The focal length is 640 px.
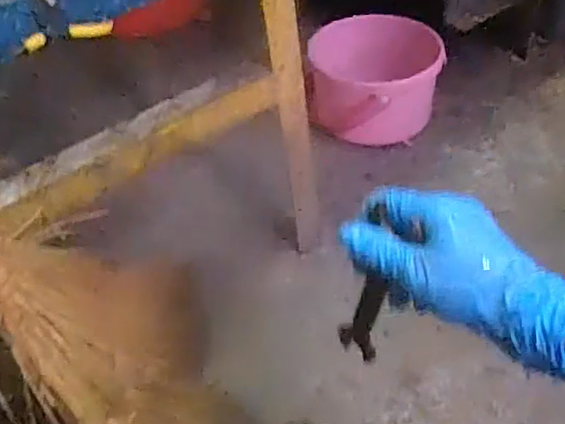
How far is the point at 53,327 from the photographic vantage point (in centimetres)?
55.1

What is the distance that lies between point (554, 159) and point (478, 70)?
0.28 m

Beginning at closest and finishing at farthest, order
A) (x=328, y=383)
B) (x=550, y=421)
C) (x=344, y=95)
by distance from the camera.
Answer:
(x=550, y=421)
(x=328, y=383)
(x=344, y=95)

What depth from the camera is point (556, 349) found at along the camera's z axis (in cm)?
30.8

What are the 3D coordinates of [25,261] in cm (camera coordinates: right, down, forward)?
(-21.6, 4.2, 55.0)

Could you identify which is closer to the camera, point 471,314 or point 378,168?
point 471,314

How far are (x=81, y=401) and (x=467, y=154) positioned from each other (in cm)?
72.0

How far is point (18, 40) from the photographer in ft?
1.77

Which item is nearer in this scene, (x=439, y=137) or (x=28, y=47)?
(x=28, y=47)

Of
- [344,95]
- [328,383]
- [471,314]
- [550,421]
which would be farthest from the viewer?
[344,95]

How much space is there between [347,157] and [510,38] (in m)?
0.46

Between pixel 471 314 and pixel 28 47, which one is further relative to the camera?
pixel 28 47

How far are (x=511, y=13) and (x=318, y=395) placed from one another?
84.6 centimetres

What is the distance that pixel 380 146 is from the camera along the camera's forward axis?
40.85 inches

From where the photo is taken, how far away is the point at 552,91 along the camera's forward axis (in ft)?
4.06

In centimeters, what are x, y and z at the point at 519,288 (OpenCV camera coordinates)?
(12.5, 4.1, 33.0)

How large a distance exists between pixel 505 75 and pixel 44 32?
3.109 feet

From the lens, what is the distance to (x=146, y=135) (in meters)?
0.63

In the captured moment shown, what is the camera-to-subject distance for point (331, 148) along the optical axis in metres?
1.04

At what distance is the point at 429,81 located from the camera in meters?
1.01

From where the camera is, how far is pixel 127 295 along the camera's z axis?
698mm

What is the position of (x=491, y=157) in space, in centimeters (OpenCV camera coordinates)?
(34.3, -9.0, 102.9)

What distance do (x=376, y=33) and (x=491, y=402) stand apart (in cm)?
61.3
